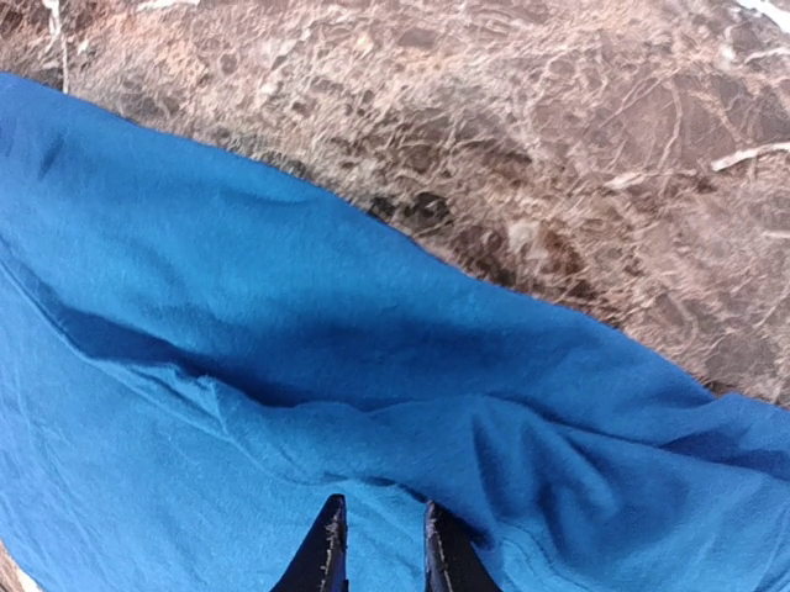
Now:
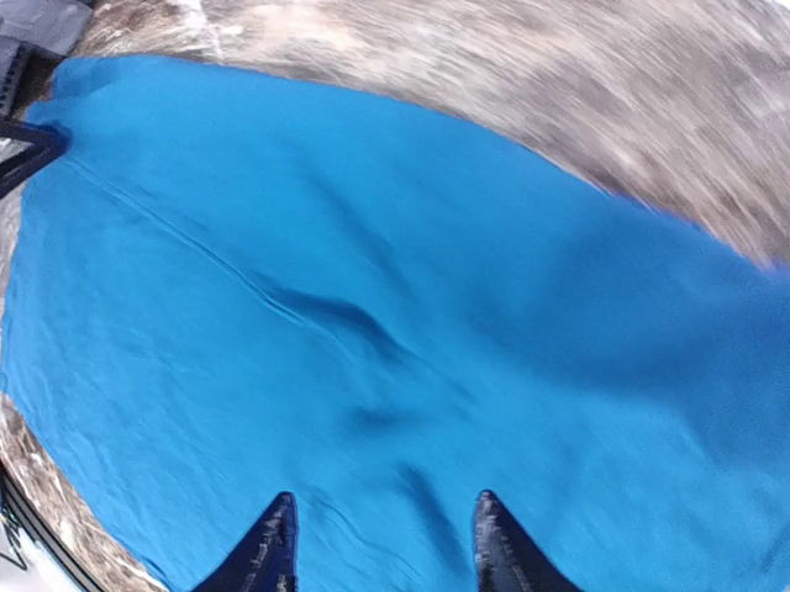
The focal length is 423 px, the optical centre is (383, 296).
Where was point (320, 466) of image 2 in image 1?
[180, 549]
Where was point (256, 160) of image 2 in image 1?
[85, 219]
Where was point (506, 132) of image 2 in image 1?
[354, 192]
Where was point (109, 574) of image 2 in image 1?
out of view
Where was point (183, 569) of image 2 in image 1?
out of view
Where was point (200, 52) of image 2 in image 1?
[50, 72]
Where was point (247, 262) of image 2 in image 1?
[86, 335]
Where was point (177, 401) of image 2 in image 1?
[52, 463]
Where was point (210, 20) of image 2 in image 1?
[63, 31]
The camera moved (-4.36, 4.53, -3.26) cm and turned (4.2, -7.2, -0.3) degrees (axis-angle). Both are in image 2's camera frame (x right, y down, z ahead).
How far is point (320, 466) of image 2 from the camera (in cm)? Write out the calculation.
In image 1: (180, 549)
Lens distortion: too large to triangulate
Depth by eye ≈ 18.7 cm
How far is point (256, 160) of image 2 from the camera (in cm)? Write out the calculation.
In image 1: (85, 219)
Lens distortion: too large to triangulate
Depth by eye ≈ 19.6 cm
